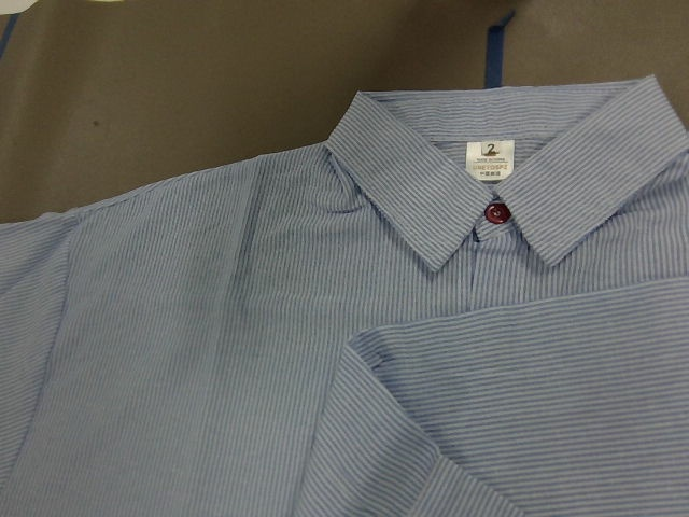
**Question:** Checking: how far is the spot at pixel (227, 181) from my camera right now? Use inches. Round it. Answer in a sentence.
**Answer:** Measured from the camera, the spot at pixel (227, 181) is 12 in away.

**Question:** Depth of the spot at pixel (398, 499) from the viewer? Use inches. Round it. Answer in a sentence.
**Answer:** In camera coordinates, the spot at pixel (398, 499) has a depth of 9 in.

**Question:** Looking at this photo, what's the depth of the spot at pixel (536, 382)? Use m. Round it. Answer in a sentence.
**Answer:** Looking through the camera, the spot at pixel (536, 382) is about 0.24 m away.

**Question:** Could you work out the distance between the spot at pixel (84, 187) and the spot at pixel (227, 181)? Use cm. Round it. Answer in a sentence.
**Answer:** A string stretched from the spot at pixel (84, 187) to the spot at pixel (227, 181) would measure 11 cm.

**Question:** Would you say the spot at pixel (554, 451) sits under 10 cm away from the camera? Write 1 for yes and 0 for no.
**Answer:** 0

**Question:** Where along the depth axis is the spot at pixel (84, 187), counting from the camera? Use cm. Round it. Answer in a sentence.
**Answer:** Relative to the camera, the spot at pixel (84, 187) sits at a depth of 34 cm.

